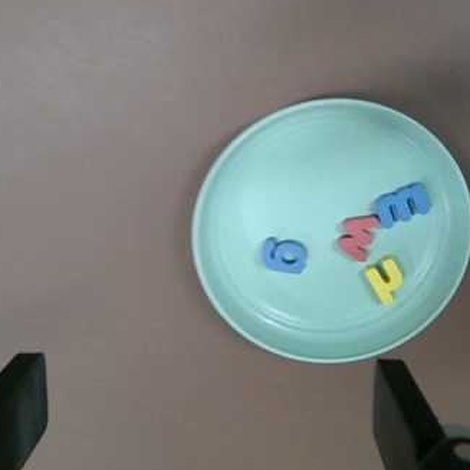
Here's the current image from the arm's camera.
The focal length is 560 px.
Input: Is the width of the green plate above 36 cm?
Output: no
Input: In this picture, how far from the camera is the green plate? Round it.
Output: 41 cm
